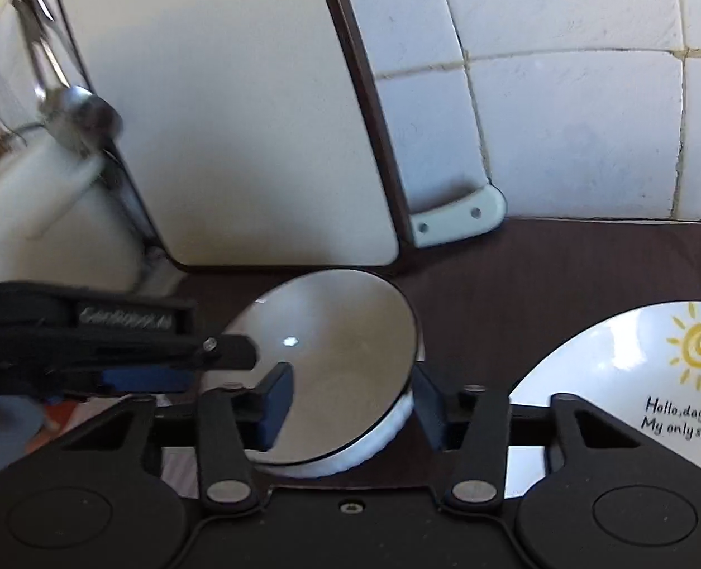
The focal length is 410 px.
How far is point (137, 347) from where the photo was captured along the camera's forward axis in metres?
0.145

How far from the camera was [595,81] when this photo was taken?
0.680 feet

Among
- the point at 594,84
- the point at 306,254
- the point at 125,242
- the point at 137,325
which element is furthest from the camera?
the point at 125,242

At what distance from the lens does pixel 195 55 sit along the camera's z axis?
251 millimetres

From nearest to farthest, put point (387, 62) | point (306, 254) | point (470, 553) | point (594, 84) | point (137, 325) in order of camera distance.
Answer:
point (470, 553), point (137, 325), point (594, 84), point (387, 62), point (306, 254)

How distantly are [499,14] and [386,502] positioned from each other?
0.260m

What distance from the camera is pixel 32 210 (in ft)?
0.965

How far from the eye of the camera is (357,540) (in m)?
0.049

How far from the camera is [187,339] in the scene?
16.5 centimetres

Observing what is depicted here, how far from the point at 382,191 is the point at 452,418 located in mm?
200

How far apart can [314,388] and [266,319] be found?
51 mm

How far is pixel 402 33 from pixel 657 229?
0.225 metres

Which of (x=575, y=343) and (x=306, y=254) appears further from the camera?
(x=306, y=254)

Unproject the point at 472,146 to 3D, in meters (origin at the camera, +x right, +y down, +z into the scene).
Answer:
(0.089, -0.100, 0.281)

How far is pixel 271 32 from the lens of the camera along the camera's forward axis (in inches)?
8.71

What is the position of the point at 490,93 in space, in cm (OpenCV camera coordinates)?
(9.4, -12.7, 24.5)

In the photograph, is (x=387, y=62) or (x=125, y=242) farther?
(x=125, y=242)

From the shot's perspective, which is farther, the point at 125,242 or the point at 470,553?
the point at 125,242

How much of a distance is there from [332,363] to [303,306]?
0.038 metres

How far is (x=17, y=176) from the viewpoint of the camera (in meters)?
0.283

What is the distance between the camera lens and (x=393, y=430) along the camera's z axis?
172 mm

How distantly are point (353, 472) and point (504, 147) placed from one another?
235 mm

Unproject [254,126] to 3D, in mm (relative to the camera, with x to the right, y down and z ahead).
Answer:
(-68, -112, 274)
